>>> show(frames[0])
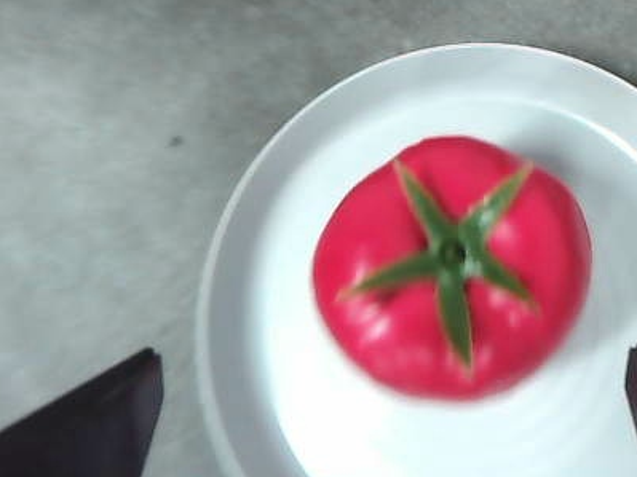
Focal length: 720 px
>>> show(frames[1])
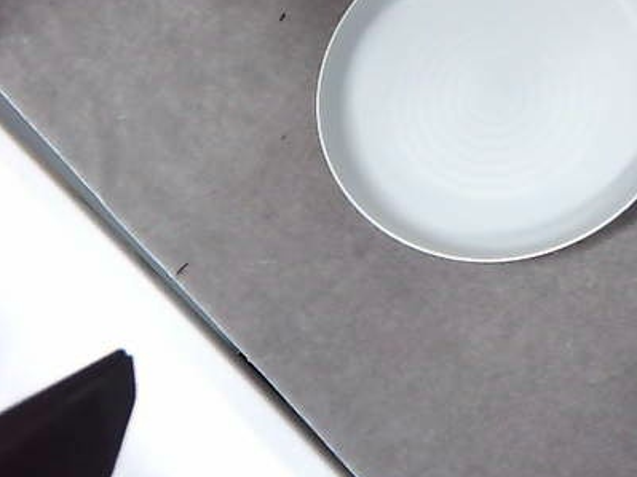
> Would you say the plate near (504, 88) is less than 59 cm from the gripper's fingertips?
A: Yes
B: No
A
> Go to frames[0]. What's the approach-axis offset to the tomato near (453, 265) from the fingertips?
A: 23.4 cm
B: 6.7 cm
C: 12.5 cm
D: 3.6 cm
B
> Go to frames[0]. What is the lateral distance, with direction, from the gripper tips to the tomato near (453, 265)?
Right 1.5 cm.
